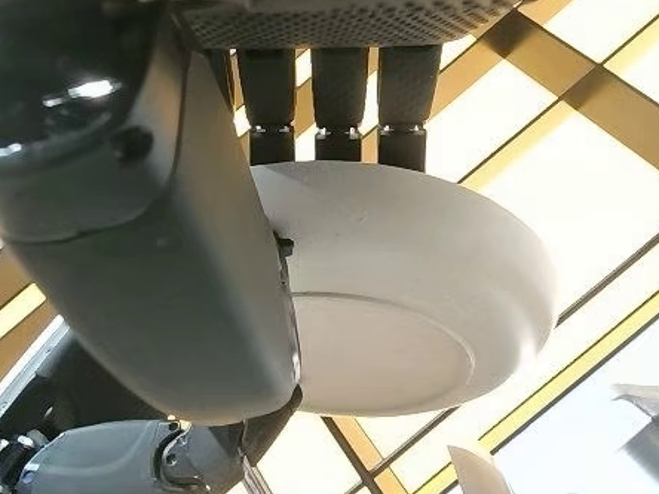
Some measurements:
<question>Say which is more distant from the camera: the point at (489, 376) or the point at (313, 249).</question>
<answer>point at (489, 376)</answer>
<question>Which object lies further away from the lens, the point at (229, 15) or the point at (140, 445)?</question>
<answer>point at (140, 445)</answer>
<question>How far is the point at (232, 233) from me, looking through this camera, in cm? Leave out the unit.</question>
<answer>6.2</answer>
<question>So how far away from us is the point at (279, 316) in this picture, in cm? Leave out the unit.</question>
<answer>7.9</answer>
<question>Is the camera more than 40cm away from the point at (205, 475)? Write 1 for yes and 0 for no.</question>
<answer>0</answer>
